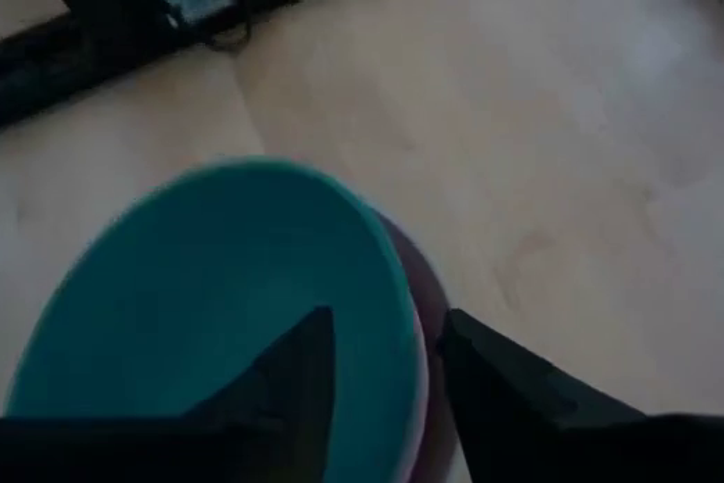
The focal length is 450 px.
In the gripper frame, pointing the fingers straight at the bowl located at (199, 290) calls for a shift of 7.4 cm to the left and 3.3 cm down.
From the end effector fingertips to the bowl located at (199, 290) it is 12.1 cm.
